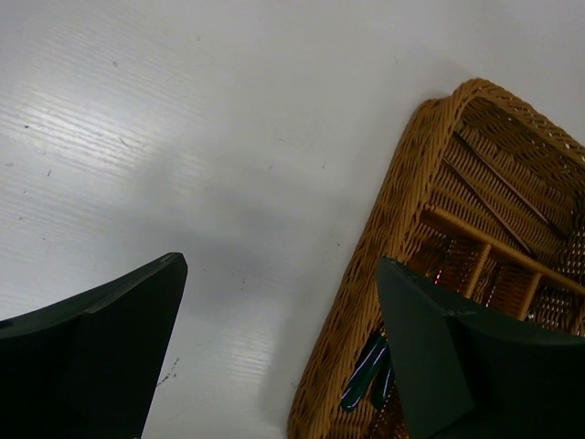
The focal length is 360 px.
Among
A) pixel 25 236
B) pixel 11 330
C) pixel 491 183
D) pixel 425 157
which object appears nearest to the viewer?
pixel 11 330

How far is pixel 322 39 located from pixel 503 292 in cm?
32.6

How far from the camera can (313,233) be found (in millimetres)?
334

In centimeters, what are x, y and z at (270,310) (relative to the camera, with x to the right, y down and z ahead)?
(-2.1, 8.0, 32.9)

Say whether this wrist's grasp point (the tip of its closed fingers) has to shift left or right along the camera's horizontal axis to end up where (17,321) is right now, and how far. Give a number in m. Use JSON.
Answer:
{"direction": "left", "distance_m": 0.055}

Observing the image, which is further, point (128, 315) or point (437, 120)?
point (437, 120)

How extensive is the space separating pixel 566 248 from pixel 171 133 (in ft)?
1.547

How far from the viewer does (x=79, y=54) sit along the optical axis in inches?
9.83

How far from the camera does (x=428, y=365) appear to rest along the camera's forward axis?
0.094 metres

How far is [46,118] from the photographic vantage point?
248mm

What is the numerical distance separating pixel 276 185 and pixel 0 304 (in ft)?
0.732

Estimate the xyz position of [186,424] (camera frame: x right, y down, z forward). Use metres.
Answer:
(-0.094, 0.179, 0.316)

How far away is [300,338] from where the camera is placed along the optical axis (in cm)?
34.5

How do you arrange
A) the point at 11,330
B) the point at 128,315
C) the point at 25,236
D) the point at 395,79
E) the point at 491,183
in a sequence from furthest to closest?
1. the point at 491,183
2. the point at 395,79
3. the point at 25,236
4. the point at 128,315
5. the point at 11,330

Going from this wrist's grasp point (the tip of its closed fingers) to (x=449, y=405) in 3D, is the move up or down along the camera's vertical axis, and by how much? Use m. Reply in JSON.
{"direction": "down", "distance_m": 0.025}

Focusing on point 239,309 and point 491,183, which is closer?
point 239,309

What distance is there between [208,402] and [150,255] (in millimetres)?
145

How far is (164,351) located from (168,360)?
0.194 metres

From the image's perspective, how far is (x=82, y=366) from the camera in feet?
0.260

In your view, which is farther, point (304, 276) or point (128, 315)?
point (304, 276)

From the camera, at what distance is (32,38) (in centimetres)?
23.9

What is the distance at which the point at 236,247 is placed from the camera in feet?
1.015

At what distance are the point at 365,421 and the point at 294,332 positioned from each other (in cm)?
13.4

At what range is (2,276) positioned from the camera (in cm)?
25.1

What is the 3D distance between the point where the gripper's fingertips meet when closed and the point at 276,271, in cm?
17.9

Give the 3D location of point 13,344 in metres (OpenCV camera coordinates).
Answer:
(-0.047, 0.021, 0.060)

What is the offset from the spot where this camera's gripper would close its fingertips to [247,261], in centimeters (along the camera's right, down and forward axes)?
(-3.4, 1.7, 16.5)
